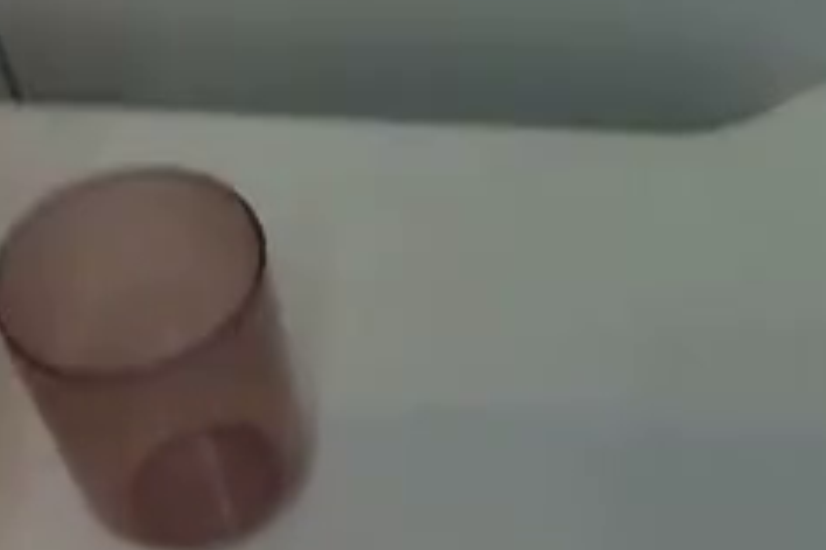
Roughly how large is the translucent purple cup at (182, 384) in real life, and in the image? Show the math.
Real size ≈ 10.6 cm
Endpoints: (81, 182), (255, 530)
Size in pixels = √((255 - 81)² + (530 - 182)²) = 389 px
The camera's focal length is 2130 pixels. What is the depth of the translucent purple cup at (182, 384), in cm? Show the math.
Distance from the camera = focal length × real size / size in pixels = 2130 × 10.6 / 389 = 58.0 cm
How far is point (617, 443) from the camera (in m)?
0.612
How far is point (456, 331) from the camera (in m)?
0.643
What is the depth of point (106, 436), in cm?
53.8
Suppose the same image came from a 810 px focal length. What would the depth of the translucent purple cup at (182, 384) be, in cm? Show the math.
Distance from the camera = focal length × real size / size in pixels = 810 × 10.6 / 389 = 22.1 cm
